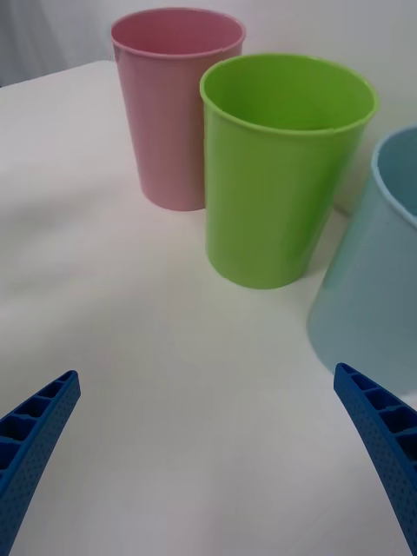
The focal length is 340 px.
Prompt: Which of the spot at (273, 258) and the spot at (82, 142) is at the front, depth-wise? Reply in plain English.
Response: The spot at (273, 258) is in front.

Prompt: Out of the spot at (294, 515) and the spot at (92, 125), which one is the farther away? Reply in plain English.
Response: The spot at (92, 125) is deeper.

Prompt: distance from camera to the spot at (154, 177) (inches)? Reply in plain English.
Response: The camera is 19.8 inches from the spot at (154, 177).

